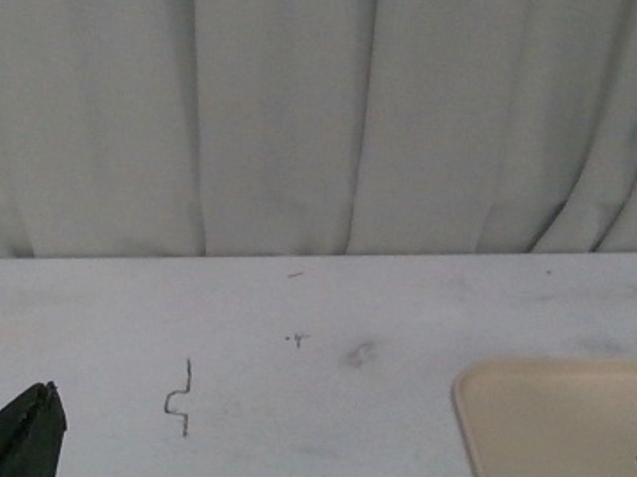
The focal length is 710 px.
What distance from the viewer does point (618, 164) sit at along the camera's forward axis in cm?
57.0

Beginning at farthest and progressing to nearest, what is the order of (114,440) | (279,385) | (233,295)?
(233,295)
(279,385)
(114,440)

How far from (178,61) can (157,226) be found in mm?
146

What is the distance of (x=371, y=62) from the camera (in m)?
0.498

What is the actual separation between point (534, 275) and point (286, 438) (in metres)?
0.277

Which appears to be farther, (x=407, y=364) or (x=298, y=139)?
(x=298, y=139)

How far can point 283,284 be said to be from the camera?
0.578 meters

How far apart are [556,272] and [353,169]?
7.83 inches

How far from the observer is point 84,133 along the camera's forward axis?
0.519 m

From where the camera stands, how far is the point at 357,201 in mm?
571

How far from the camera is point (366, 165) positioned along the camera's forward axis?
54.8 centimetres

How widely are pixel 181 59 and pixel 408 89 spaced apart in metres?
0.163

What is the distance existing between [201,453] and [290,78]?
0.260 meters

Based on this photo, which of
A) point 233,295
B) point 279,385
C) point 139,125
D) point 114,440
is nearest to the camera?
point 114,440

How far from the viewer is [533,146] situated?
0.561m

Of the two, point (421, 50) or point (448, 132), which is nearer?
point (421, 50)

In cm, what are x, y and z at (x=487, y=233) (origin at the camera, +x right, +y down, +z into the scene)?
(14.2, -0.5, 61.2)

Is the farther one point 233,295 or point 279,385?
point 233,295

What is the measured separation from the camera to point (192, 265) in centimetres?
60.0

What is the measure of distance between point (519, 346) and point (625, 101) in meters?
0.197

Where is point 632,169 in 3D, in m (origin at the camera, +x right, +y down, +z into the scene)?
(0.248, -0.055, 0.577)

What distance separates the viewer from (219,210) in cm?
57.1

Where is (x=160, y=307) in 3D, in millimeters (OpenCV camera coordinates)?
(-123, 54, 544)
